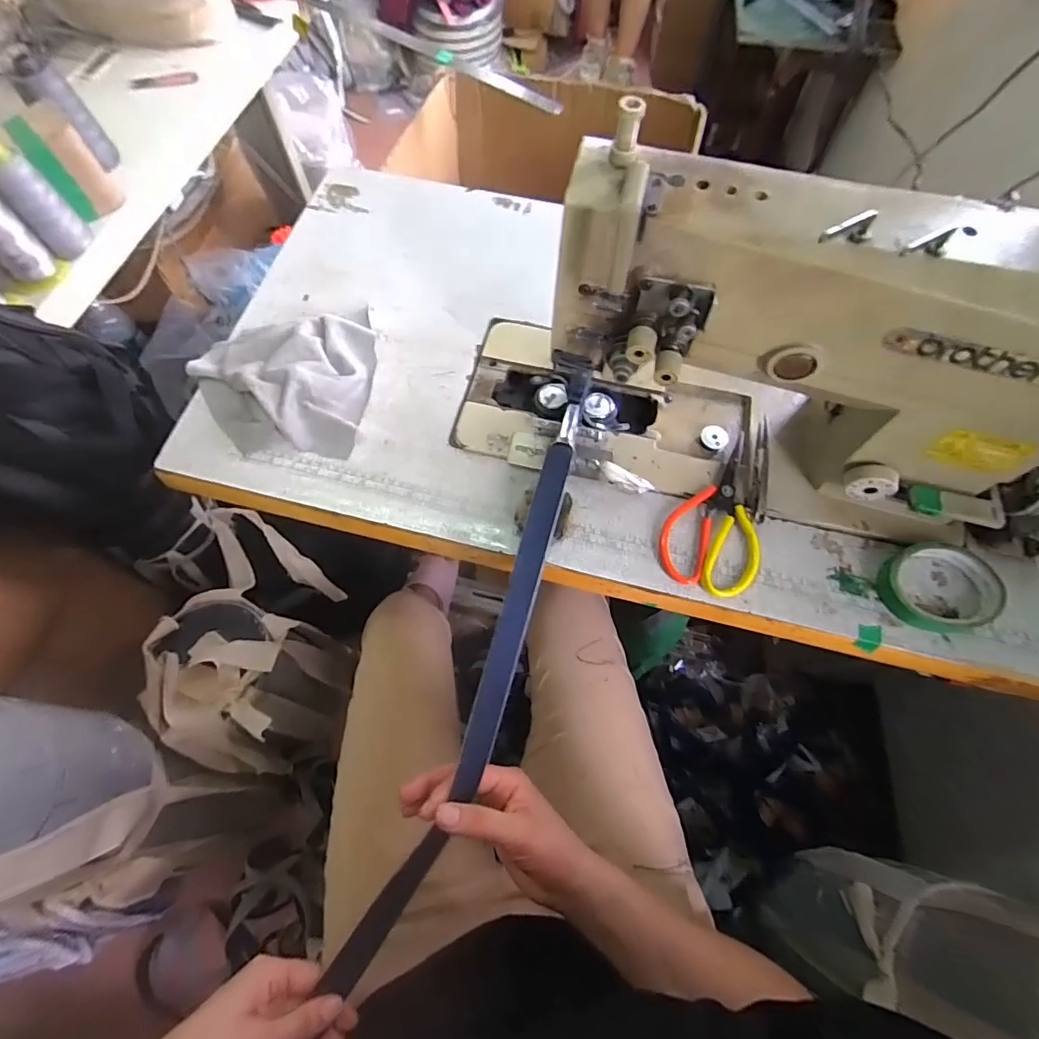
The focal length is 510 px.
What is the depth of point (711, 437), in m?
0.54
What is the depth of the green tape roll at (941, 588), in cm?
47.0
